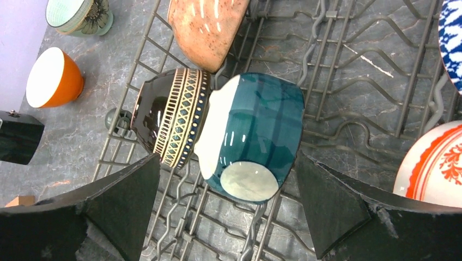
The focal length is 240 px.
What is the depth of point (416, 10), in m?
0.22
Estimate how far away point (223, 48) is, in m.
0.21
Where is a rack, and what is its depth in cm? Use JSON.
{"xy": [361, 118], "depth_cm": 22.6}
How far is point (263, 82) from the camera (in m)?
0.17
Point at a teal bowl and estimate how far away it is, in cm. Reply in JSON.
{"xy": [245, 147], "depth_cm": 15.5}
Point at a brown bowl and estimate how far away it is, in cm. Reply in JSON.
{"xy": [204, 20], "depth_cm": 20.4}
